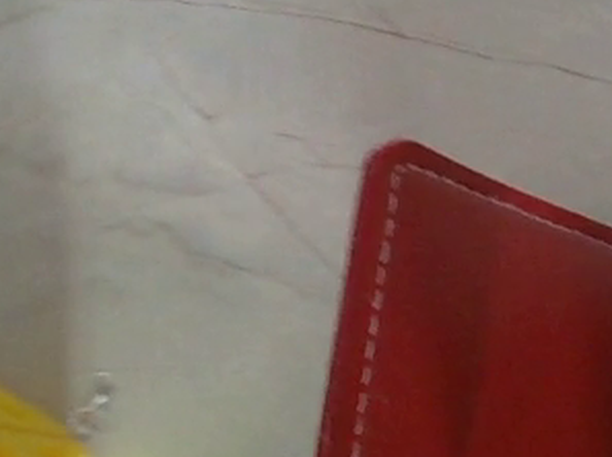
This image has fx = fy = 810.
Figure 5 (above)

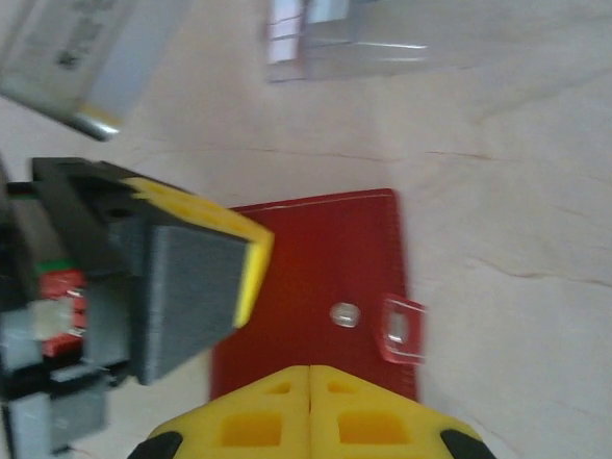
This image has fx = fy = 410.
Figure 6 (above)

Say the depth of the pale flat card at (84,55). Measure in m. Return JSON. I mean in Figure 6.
{"answer_m": 0.090}
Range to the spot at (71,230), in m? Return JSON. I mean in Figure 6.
{"answer_m": 0.091}
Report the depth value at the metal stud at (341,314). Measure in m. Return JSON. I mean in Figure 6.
{"answer_m": 0.172}
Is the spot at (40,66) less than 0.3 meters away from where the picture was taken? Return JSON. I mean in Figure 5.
{"answer": true}
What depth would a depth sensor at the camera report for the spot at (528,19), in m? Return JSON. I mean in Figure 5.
{"answer_m": 0.156}
